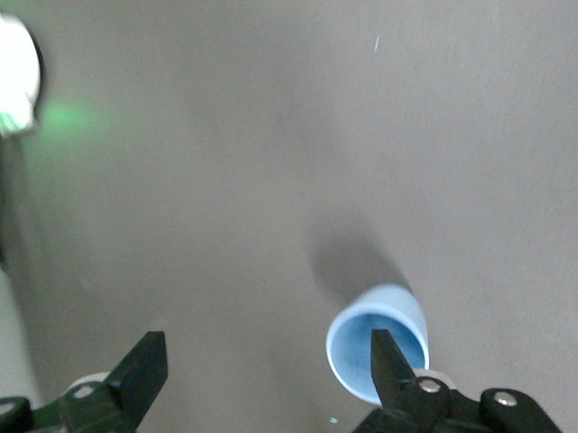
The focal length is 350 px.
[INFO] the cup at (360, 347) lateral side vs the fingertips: right
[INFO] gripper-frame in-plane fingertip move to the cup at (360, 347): right: 76 mm, then down: 76 mm
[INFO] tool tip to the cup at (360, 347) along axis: 166 mm
